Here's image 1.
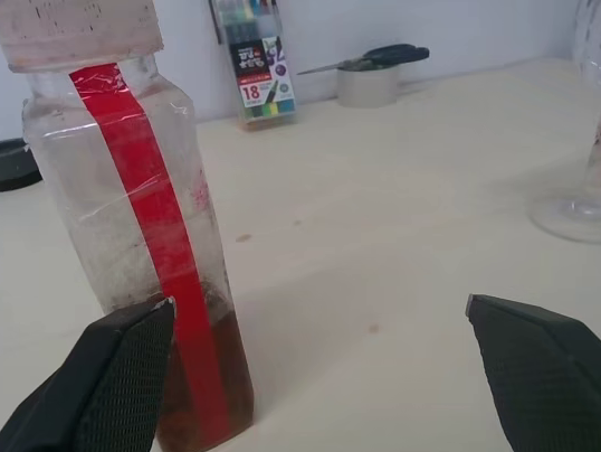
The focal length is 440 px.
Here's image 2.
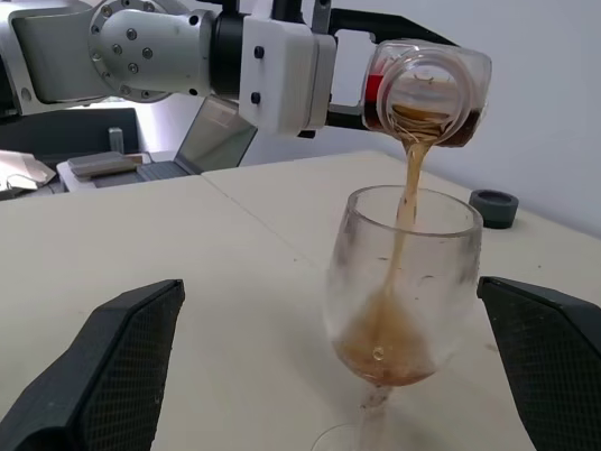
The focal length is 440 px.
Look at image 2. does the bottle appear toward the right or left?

Right

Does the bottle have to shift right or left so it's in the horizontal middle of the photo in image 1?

Right

